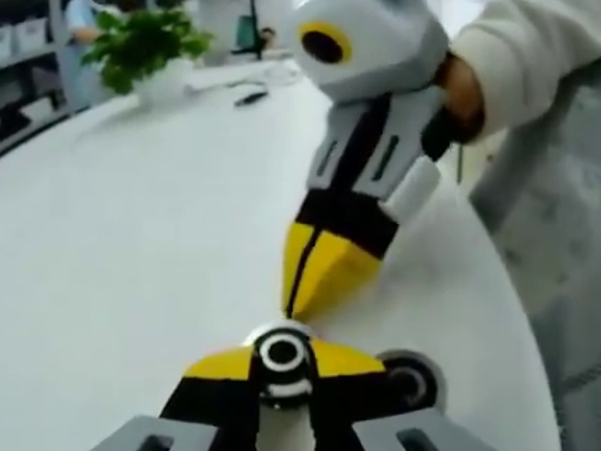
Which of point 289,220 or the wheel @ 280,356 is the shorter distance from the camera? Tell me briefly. That would be the wheel @ 280,356.
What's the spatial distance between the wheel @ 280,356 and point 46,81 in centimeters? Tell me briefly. Looks like 290.7 centimetres.
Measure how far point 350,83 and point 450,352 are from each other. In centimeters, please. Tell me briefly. My estimate is 15.5 centimetres.
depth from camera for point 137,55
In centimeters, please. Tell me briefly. 55.0 centimetres from the camera.
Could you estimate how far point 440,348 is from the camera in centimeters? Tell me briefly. Point 440,348 sits about 13.9 centimetres away.
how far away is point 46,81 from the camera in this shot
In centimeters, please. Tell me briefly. It's 162.4 centimetres away.
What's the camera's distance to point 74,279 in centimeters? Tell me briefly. Approximately 18.4 centimetres.
